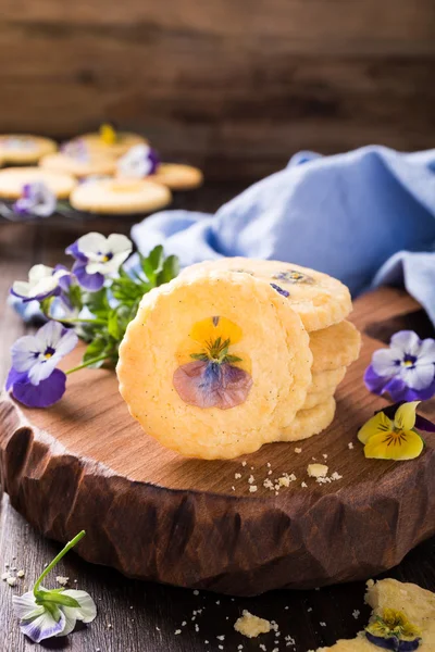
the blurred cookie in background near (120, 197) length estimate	6.3cm
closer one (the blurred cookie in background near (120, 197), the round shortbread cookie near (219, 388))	the round shortbread cookie
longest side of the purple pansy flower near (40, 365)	3.5cm
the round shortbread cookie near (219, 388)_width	6.5cm
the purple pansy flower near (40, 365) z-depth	52.2cm
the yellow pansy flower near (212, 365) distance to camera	46.7cm
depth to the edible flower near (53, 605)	45.5cm
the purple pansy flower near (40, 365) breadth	2.3cm
